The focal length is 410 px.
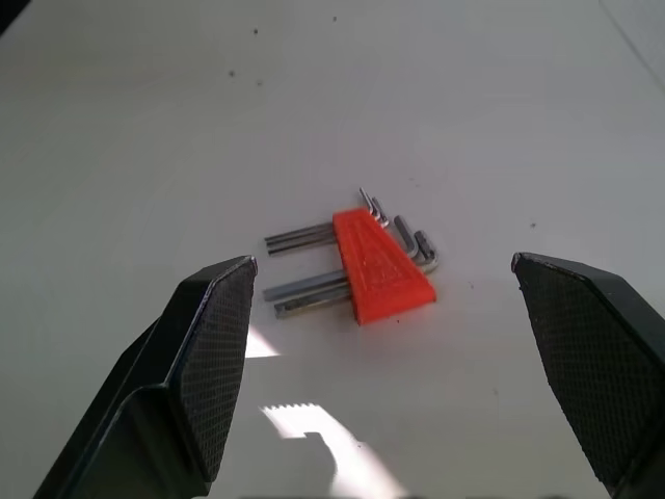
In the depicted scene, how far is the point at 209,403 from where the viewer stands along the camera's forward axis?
0.07 metres

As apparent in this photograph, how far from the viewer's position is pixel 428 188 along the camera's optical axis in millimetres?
190

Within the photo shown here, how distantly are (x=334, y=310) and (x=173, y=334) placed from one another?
0.09m

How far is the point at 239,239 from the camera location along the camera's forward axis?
167 mm

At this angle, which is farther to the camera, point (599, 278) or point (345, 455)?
point (345, 455)

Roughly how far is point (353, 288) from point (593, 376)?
3.36 inches

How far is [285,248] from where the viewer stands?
0.17 m

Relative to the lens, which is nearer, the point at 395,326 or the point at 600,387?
the point at 600,387

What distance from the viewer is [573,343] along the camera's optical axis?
0.256ft

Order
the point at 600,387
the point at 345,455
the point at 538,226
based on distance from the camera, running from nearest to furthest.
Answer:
the point at 600,387, the point at 345,455, the point at 538,226

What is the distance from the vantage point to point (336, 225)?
16.8cm

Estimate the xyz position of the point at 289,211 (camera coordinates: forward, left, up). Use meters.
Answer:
(0.177, 0.016, 0.016)

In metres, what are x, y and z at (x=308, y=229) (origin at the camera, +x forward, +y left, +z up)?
(0.170, 0.008, 0.008)

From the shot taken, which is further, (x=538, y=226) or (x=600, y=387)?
(x=538, y=226)

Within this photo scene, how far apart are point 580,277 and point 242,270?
0.224 ft

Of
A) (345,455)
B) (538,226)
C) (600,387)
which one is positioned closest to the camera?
(600,387)

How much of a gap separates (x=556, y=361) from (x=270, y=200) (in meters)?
0.13

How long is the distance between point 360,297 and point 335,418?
0.04 m

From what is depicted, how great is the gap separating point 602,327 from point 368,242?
3.84 inches

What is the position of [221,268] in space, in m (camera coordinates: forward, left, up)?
(0.088, 0.023, -0.004)

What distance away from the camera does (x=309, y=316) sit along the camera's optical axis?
0.490 feet

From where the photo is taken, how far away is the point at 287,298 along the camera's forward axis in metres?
0.15

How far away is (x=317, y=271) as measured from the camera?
160mm
